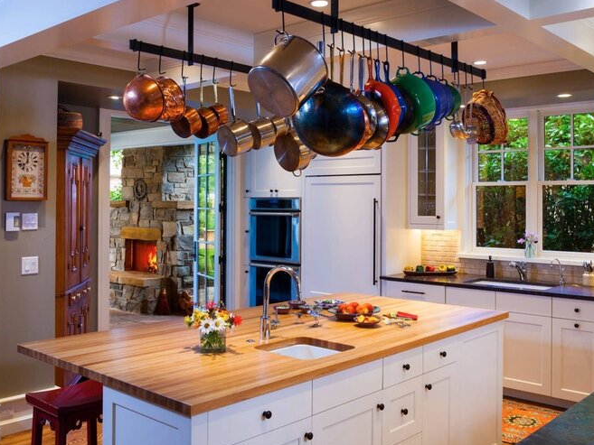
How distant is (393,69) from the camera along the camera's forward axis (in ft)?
15.9

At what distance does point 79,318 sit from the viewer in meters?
5.01

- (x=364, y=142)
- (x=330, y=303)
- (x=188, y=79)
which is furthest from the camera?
(x=188, y=79)

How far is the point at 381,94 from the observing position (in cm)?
291

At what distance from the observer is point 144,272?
30.9 ft

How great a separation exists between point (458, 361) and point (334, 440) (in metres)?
1.09

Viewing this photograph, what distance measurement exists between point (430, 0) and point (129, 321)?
5.90 m

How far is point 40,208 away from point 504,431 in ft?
11.4

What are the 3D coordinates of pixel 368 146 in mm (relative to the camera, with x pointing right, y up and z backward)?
(332, 353, -2999)

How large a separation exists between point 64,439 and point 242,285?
3.65m

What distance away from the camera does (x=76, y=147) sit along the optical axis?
15.7 feet

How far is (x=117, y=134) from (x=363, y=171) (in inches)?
193

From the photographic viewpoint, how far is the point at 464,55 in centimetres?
476

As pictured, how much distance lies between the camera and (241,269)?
6.39 meters

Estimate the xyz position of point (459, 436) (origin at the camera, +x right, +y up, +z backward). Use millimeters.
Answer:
(886, -1169, -3471)

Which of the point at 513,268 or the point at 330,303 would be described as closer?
the point at 330,303

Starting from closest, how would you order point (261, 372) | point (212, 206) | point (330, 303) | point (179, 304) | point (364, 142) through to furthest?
1. point (261, 372)
2. point (364, 142)
3. point (330, 303)
4. point (212, 206)
5. point (179, 304)

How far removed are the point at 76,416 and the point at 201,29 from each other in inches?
101

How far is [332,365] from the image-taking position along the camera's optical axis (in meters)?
2.55

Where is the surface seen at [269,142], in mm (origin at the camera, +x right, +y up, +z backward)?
(-141, 413, -3288)

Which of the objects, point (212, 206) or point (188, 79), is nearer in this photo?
point (188, 79)

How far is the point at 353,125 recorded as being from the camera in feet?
8.59

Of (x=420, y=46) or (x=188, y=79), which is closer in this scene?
(x=420, y=46)
